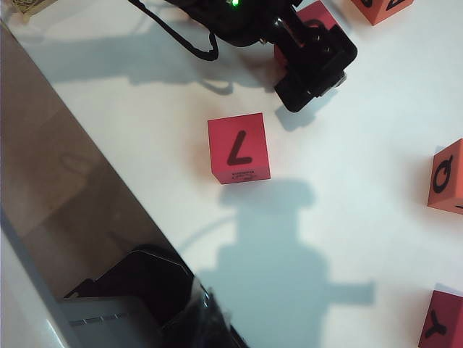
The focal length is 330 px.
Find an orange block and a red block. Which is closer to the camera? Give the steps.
Orange block: at (377, 10), depth: about 33.7 cm
Red block: at (236, 138), depth: about 29.1 cm
Depths: 29.1 < 33.7
Closer: red block
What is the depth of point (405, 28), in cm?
35.2
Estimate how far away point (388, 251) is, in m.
0.30
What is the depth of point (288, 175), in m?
0.33
